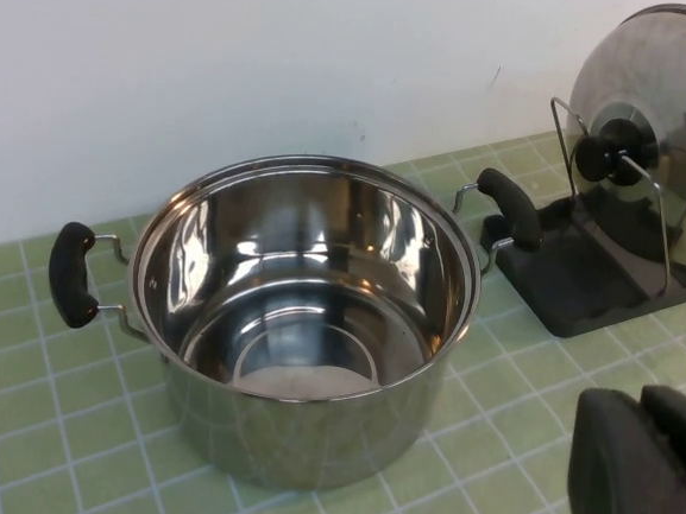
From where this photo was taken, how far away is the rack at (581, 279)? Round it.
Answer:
Its depth is about 68 cm.
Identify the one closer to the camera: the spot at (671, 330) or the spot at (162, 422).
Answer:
I'd say the spot at (162, 422).
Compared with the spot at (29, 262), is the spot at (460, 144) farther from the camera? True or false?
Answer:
True
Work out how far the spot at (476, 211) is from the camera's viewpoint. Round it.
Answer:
74 cm.
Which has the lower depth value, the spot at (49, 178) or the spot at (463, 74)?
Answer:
The closer one is the spot at (49, 178).
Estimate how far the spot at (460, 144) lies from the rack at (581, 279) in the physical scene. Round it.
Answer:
Straight line: 22 cm.
